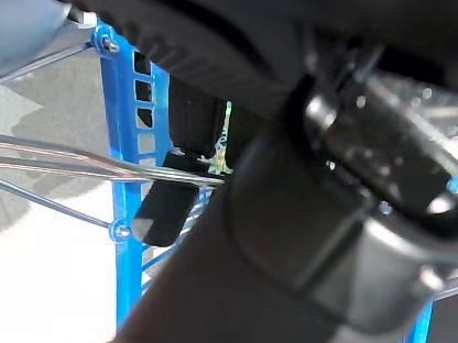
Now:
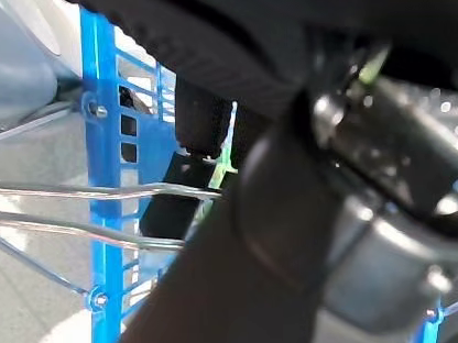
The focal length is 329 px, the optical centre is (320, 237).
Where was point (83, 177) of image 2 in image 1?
[95, 121]
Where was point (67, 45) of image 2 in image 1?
out of view
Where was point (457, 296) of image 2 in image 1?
hidden
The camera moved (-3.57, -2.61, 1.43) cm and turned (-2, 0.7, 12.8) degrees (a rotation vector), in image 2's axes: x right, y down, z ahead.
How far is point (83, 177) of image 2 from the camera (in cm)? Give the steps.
In image 1: (95, 121)
Lens distortion: small
Corrected for the turn = (95, 121) rotated by (2, -0.7, -12.8) degrees = (65, 161)
Disparity in x = 65 - 83 = -18 px
Pixels from centre = 65 - 320 = -255 px
Depth = (focal length * move right - pixels from centre * move ahead) / disparity = (329 * (-3.57) - (-255) * 1.43) / (-18) = (-1174.53 - (-364.65)) / (-18) = -809.88 / (-18) = 45.0 cm
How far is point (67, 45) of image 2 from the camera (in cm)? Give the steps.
In image 1: out of view, so can't triangulate
Depth by eye ~ 39.7 cm
